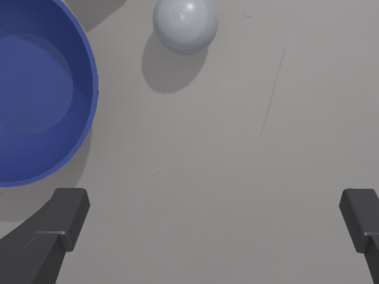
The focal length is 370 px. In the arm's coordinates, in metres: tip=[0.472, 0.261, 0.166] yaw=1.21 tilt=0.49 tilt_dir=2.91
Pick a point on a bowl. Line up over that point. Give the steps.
Bowl: at (12, 88)
Where the gripper would land: (228, 140)
Offset right in the picture ≈ -0.149 m
Offset up in the picture ≈ 0.035 m
Picture right, in the arm's axes = (cos(yaw), sin(yaw)) = (cos(1.21), sin(1.21)) = (0.353, 0.936)
Picture up, in the arm's axes = (-sin(yaw), cos(yaw)) = (-0.936, 0.353)
Move = offset right × picture right + offset up × picture up = -0.149 × (0.353, 0.936) + 0.035 × (-0.936, 0.353) = (-0.085, -0.127) m
Target = tip + move = (0.472, 0.261) + (-0.085, -0.127) = (0.387, 0.134) m
Length of the move = √((-0.085)² + (-0.127)²) = 0.153 m
Lined up before moving (within 0.02 m)? 0.153 ≥ 0.02, so no
